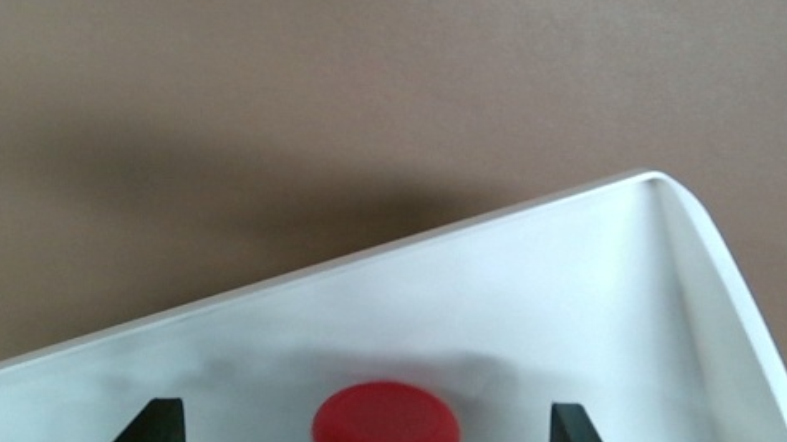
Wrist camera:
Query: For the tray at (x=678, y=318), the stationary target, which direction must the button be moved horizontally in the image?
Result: right
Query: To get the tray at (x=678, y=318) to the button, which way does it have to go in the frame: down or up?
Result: down
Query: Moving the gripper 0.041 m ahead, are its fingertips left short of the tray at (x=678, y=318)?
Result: nope
